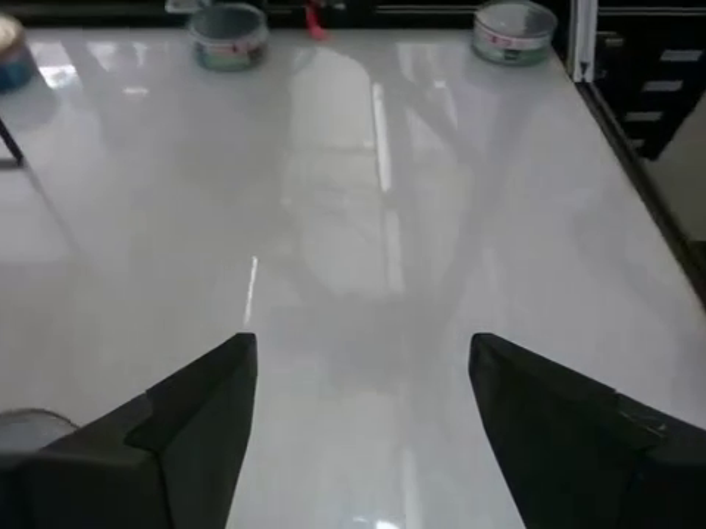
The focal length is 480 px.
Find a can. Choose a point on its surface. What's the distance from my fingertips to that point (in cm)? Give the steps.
Where the fingertips would meet: at (365, 352), depth ≈ 11.0 cm
Can: at (227, 27), depth ≈ 50.9 cm
Forward = object depth − fingertip depth = 50.9 − 11.0 = 39.9 cm
Right of the fingertips ≈ -11.2 cm
Down from the fingertips ≈ -28.0 cm
Straight-line distance = √(forward² + right² + down²) = √(39.9² + (-11.2)² + (-28.0)²) = 50.0 cm
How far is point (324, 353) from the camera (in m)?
0.299
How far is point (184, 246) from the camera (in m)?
0.352
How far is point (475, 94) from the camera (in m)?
0.474
